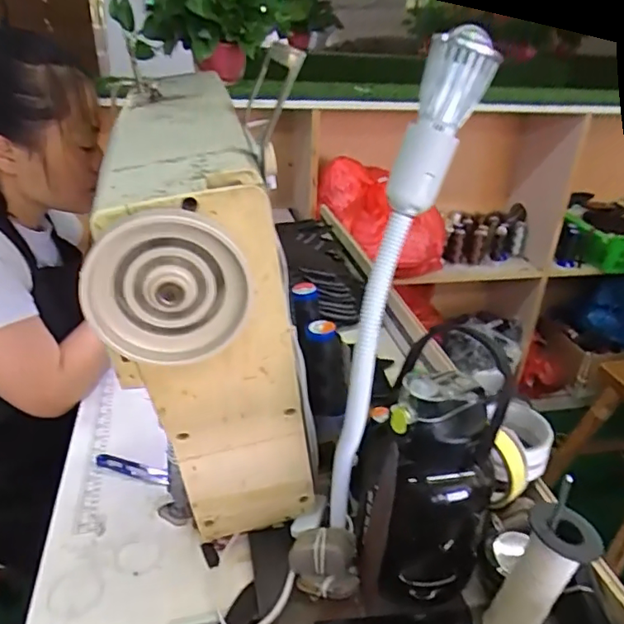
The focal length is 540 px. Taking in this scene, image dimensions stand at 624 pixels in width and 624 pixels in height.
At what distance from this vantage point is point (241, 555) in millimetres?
595

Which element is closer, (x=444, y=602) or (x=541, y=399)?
(x=444, y=602)

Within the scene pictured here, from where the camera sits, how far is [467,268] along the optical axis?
188.7cm

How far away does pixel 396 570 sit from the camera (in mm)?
522

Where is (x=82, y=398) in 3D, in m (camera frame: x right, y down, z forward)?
(-0.346, 0.130, 0.816)

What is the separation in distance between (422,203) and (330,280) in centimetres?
73.6

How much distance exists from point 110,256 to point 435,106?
0.798ft

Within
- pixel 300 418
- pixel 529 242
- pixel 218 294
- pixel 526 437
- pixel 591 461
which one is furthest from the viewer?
pixel 529 242

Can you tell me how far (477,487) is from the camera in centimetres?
50.5

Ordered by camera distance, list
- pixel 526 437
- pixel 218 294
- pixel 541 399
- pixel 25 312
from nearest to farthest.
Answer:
pixel 218 294
pixel 526 437
pixel 25 312
pixel 541 399

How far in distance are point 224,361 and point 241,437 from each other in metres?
0.120

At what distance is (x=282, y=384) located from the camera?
0.495m

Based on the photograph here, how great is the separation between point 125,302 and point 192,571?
1.126 ft

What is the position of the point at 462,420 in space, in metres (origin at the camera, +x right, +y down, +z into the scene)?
(0.132, 0.095, 0.472)

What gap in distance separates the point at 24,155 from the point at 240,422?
0.476m

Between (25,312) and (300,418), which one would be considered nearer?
(300,418)

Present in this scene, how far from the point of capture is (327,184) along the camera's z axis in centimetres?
160.4

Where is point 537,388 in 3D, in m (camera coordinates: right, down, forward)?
(0.923, 0.312, 2.209)

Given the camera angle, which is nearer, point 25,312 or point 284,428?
point 284,428

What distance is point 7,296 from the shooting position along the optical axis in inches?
28.39

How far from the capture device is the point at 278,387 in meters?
0.497

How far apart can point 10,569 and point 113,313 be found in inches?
30.75

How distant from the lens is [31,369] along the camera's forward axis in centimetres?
77.3
